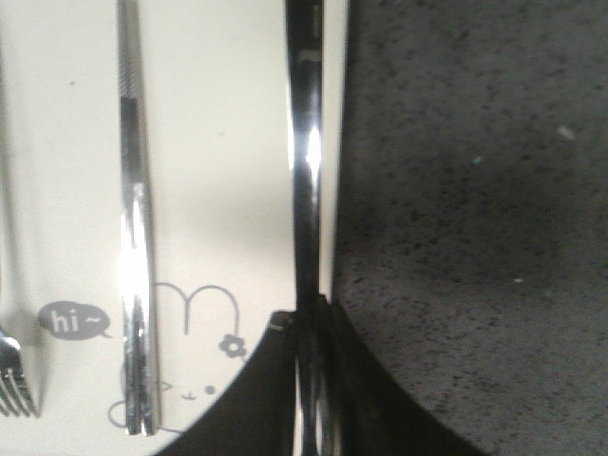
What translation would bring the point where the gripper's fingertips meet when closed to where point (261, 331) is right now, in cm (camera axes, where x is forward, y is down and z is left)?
(9.4, 1.9, 2.1)

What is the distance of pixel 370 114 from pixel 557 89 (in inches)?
3.04

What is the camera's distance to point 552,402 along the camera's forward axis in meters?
0.213

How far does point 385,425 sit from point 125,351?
6.85 inches

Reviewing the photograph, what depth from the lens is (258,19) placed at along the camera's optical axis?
193mm

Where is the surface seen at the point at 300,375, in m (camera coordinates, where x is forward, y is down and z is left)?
(0.083, 0.028, 0.000)

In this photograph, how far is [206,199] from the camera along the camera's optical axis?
203 mm

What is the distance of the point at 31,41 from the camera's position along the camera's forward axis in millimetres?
196

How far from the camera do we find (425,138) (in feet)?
0.654

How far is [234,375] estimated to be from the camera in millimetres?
213

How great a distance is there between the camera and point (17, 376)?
203mm

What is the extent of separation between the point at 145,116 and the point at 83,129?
27mm

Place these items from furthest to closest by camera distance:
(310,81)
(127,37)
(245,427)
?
(127,37) → (310,81) → (245,427)

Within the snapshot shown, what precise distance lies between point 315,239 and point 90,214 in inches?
5.09

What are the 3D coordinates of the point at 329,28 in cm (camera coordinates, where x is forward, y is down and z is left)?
(18.6, -7.5, -1.1)

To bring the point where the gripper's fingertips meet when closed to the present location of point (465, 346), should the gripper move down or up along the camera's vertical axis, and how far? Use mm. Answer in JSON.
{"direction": "down", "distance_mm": 26}

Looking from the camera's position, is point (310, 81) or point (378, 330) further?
point (378, 330)

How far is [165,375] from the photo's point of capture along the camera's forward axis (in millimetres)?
214

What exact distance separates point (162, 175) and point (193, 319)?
6.5cm

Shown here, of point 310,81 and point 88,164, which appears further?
point 88,164

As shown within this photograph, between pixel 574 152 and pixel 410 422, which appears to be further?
pixel 574 152

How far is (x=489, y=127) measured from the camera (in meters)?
0.198

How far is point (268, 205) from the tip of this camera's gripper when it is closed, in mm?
95

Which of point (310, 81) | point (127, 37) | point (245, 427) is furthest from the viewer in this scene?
point (127, 37)

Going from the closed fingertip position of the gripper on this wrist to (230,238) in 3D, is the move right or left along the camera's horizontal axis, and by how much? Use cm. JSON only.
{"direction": "left", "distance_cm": 3.4}

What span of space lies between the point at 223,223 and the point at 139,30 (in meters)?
0.087

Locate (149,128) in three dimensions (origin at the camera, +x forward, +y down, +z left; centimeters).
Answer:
(20.0, -3.8, 6.4)
